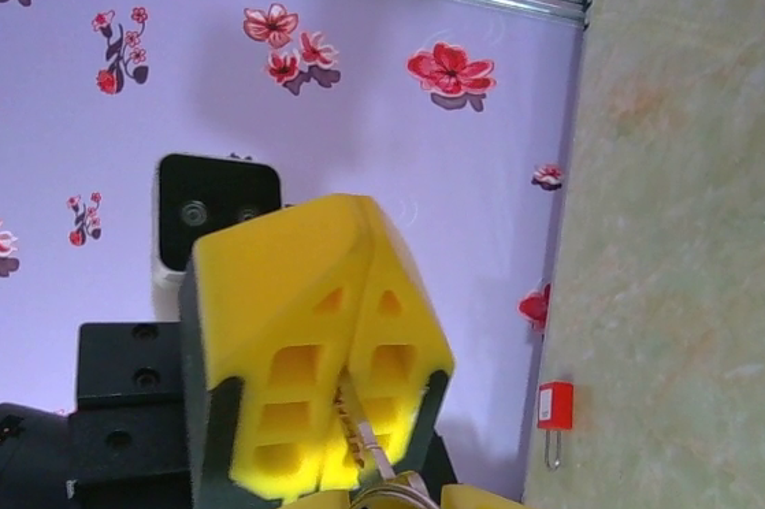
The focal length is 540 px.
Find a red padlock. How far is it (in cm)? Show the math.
Pixel: (554, 394)
Edges: (554, 382), (554, 470)
Size in the image = 470 - 382 = 88 px
Actual size ~ 9.2 cm
Depth = focal length * actual size / size in the image = 540 * 9.2 / 88 = 56.5 cm
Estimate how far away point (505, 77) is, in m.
0.71
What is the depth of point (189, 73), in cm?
67.2
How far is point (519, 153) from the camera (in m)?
0.71
